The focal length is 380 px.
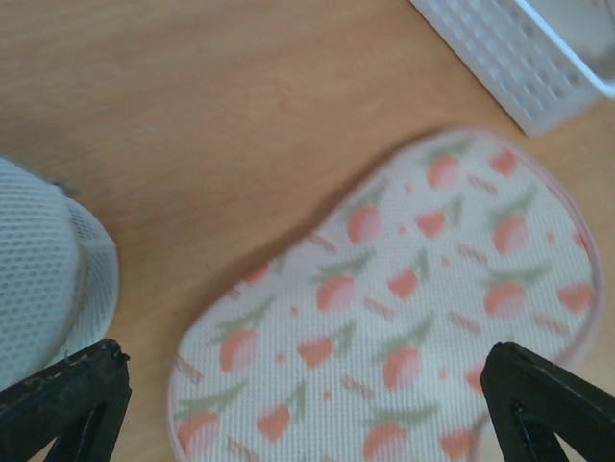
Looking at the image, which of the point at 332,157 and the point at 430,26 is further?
the point at 430,26

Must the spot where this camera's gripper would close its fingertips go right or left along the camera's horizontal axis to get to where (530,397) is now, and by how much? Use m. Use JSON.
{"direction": "right", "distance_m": 0.045}

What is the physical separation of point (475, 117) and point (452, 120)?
2.0 cm

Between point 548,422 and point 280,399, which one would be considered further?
point 280,399

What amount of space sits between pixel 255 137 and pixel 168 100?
8.1 centimetres

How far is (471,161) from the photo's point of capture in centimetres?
28.0

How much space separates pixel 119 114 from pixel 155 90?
0.035 m

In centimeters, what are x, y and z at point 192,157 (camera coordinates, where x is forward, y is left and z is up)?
(30.4, 9.1, 5.7)

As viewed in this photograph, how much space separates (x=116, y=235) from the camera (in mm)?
289

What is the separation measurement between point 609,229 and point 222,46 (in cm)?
35.5

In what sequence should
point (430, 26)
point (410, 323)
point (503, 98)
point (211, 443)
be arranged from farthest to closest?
point (430, 26), point (503, 98), point (410, 323), point (211, 443)

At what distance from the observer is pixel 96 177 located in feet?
0.978

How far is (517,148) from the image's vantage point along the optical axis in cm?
28.4

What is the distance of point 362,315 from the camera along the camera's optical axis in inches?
9.79

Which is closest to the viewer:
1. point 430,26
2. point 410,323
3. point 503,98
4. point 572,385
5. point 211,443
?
point 572,385

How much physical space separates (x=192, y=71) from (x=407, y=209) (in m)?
0.215

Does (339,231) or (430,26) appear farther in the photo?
(430,26)

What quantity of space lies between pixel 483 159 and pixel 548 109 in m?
0.057

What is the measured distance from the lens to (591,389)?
0.066 metres

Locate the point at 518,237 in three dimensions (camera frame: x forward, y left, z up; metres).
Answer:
(0.268, -0.153, -0.006)

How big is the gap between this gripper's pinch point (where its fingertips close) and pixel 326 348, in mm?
155

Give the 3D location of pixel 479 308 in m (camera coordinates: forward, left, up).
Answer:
(0.252, -0.118, -0.054)

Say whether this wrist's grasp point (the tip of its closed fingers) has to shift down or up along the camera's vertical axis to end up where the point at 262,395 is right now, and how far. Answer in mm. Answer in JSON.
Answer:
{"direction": "down", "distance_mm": 70}

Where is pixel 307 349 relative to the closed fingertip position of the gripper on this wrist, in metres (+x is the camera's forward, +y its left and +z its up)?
(0.148, -0.002, -0.045)

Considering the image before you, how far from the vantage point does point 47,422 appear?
0.066 meters

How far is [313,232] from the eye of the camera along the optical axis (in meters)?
0.294

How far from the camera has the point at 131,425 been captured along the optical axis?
10.24 inches
